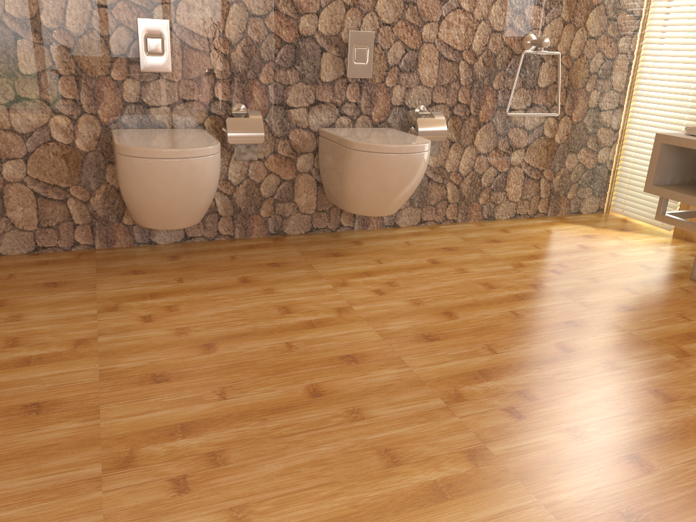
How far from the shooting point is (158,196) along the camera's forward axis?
2.13 m

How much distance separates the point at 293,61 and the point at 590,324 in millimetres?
1608

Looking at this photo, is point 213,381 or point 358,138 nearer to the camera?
point 213,381

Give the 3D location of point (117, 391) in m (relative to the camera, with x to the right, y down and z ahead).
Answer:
(-0.60, 0.34, 1.56)

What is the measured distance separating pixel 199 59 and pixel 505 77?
1508 millimetres

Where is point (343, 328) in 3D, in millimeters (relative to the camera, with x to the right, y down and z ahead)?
(-14, 221, 1966)

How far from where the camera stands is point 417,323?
203cm

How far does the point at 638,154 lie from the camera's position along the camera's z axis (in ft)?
11.1

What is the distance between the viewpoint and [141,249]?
2.61 meters

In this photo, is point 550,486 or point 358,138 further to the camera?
point 358,138

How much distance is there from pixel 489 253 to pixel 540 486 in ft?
5.19

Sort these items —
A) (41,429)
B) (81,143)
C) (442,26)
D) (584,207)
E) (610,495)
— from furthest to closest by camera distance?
(584,207) > (442,26) > (81,143) > (41,429) > (610,495)

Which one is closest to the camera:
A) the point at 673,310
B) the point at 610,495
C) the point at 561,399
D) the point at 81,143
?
the point at 610,495

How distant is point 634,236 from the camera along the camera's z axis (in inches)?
124

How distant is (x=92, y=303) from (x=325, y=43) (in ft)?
4.78

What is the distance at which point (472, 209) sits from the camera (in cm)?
321

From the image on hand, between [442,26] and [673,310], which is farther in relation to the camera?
[442,26]

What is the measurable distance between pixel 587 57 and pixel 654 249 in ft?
3.49

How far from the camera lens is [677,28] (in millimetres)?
3089

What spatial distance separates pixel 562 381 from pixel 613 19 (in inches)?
90.2

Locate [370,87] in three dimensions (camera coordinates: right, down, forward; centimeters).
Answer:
(10, -80, 277)

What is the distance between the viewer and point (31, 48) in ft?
7.32

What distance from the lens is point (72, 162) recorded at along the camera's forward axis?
2407 millimetres
